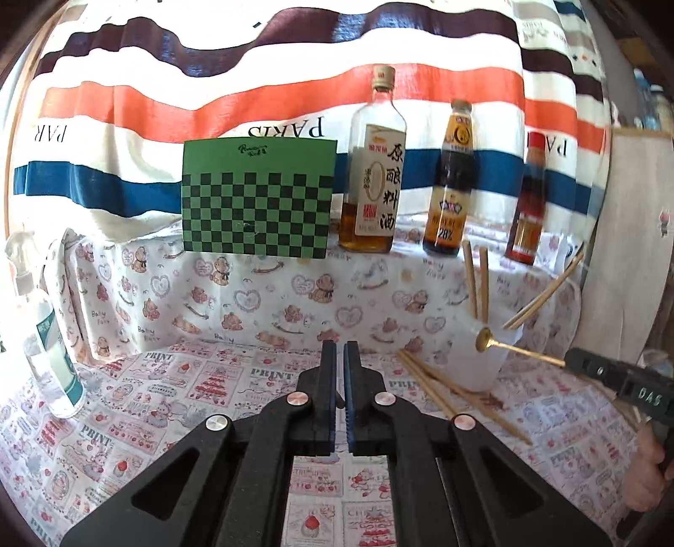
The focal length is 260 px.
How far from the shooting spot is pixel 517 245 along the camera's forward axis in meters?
0.381

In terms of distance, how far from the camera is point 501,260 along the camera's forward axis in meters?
0.383

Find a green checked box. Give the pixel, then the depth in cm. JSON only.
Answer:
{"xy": [257, 196], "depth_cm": 25.5}

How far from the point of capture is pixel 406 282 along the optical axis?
33.2 cm

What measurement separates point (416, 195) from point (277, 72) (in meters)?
0.280

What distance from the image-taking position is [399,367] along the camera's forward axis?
0.345 m

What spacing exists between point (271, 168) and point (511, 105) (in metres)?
0.346

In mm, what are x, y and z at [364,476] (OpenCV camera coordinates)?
(25, 174, 181)

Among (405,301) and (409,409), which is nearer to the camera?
(409,409)

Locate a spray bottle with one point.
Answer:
(46,362)

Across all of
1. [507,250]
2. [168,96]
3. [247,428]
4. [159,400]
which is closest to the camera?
[247,428]

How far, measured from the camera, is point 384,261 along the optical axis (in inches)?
12.62

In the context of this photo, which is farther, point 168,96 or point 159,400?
point 168,96

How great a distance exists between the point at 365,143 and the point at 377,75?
0.105 metres

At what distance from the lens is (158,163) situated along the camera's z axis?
0.916ft

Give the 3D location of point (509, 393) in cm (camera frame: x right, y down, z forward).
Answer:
(25.0, 16.1, 28.5)

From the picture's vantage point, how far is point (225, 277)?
1.007ft

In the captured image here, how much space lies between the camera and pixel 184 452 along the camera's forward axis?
0.048 metres

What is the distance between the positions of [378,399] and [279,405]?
0.032 m
